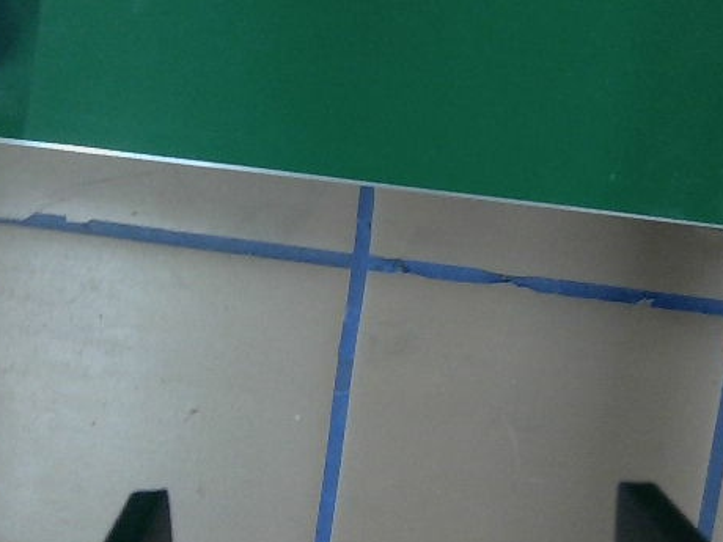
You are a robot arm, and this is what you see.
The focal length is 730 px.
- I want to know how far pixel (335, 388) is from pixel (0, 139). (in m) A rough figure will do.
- ~0.25 m
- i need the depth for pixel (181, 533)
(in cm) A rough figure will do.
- ~49 cm
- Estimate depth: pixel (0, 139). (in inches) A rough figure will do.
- ~15 in
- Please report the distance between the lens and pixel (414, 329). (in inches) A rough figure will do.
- ~18 in
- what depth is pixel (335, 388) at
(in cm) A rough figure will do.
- ~47 cm
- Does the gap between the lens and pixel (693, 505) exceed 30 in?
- no
